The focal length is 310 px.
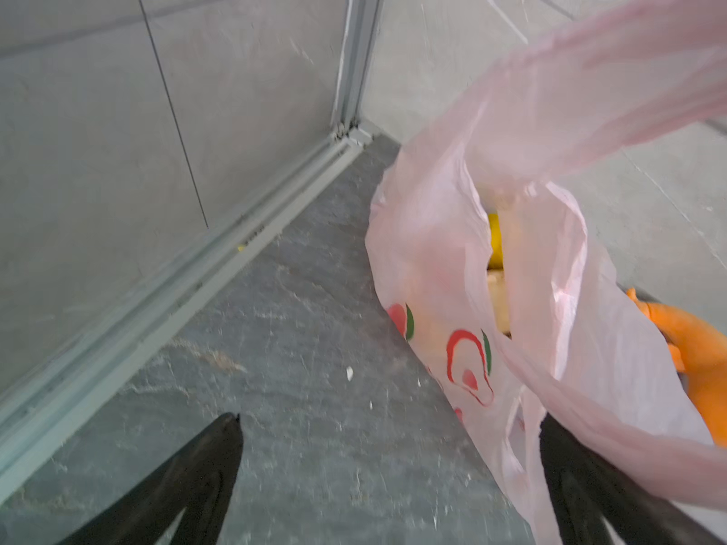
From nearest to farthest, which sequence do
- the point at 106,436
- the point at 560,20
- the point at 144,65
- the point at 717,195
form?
the point at 144,65, the point at 106,436, the point at 560,20, the point at 717,195

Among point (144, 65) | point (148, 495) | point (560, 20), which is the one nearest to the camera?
point (148, 495)

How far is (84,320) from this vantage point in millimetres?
318

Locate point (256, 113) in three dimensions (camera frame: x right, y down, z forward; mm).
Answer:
(-120, -170, 354)

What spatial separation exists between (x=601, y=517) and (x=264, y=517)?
246 mm

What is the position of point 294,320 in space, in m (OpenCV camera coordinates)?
(-0.068, 0.044, 0.317)

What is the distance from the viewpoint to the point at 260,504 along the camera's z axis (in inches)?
9.75

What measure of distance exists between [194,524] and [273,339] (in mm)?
226

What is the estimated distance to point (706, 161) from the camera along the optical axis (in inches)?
12.38

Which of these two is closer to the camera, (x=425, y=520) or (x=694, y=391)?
(x=425, y=520)

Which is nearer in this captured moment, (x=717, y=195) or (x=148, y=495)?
(x=148, y=495)

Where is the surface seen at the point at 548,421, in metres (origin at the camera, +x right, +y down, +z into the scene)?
(0.056, 0.042, 0.089)

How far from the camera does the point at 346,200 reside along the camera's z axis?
0.403 meters

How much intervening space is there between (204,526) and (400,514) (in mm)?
226

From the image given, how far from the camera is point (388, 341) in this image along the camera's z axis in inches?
12.79

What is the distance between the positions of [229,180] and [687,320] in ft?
1.993

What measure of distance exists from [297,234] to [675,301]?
0.573 m

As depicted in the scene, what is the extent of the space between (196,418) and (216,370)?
3.6 cm

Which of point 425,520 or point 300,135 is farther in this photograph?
point 300,135

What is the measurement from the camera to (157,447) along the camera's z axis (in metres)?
0.253

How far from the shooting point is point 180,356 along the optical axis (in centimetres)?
28.4

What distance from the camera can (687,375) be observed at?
1.147 feet

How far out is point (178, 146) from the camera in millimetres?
294
